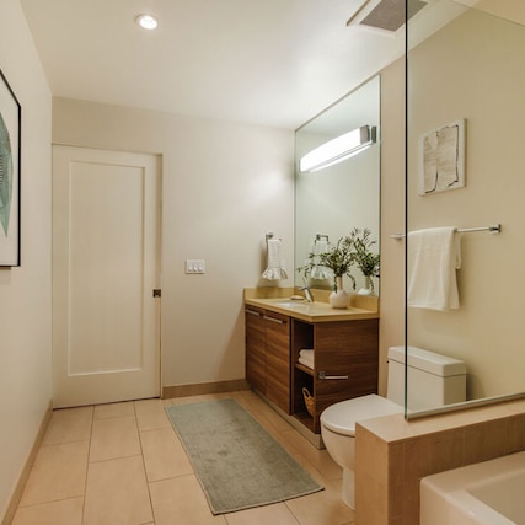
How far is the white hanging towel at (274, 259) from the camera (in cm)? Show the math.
Edge pixels: (274, 237), (274, 281)
True span ≈ 39.9 cm
Span in the image = 281 - 237 = 44 px
Focal length ≈ 370 px
Distance = focal length * true span / span in the image = 370 * 39.9 / 44 = 335.5 cm
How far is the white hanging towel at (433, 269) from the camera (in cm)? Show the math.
Edge pixels: (433, 227), (433, 310)
True span ≈ 37.6 cm
Span in the image = 310 - 227 = 83 px
Distance = focal length * true span / span in the image = 370 * 37.6 / 83 = 167.6 cm
